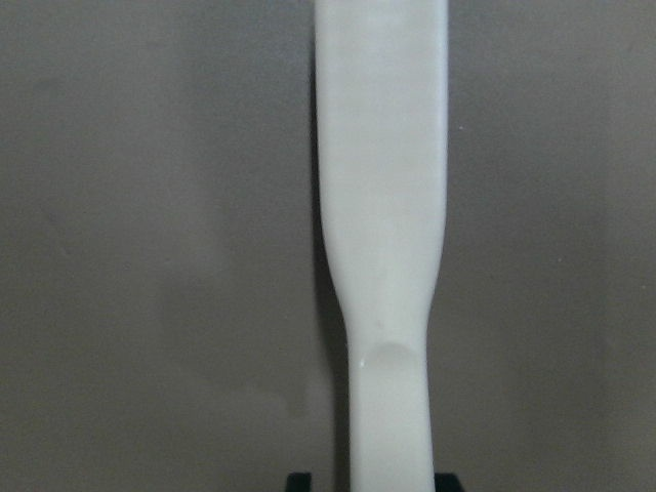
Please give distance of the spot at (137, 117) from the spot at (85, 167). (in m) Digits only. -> 0.031
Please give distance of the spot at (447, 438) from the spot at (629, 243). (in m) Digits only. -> 0.113
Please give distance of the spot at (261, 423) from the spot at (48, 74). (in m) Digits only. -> 0.176
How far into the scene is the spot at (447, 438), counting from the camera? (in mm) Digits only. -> 205
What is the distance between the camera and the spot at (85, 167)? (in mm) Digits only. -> 203
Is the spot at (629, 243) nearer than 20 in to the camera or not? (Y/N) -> Y.
